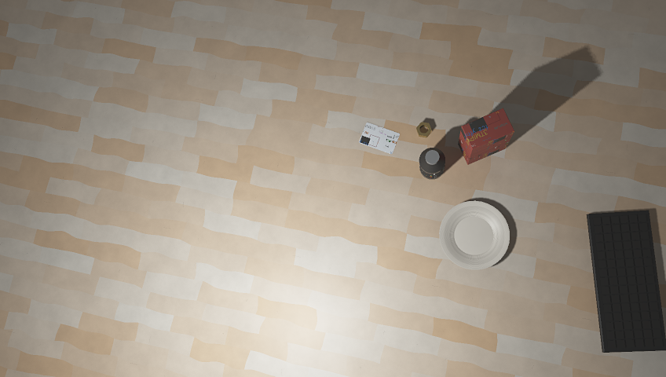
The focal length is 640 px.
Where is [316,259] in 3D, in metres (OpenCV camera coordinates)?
(-0.038, 0.168, 1.519)

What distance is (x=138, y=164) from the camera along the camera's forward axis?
1.624m

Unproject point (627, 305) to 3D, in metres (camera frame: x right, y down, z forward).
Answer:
(0.634, 0.252, 1.388)

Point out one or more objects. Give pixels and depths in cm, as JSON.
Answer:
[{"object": "card", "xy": [379, 138], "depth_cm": 154.3}, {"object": "plate", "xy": [474, 235], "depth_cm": 147.1}, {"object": "box", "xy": [485, 136], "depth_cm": 134.1}, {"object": "bottle", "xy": [432, 163], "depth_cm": 139.7}]

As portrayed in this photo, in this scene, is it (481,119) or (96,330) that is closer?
(481,119)

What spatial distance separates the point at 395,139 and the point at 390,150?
2.9 centimetres

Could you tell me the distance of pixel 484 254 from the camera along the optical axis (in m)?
1.458

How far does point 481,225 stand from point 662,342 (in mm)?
447

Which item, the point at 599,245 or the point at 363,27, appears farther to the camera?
the point at 363,27

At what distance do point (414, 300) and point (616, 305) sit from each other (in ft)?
1.428

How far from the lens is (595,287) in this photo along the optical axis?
1409mm

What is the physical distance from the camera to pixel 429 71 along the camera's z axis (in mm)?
1553

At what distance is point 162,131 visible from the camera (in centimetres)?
162.9

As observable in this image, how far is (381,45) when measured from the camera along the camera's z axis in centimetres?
158.2

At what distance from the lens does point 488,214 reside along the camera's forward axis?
146.7 cm

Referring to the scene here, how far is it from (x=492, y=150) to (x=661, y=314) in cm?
50.1

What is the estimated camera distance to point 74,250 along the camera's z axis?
1.611m

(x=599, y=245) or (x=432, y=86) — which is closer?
(x=599, y=245)
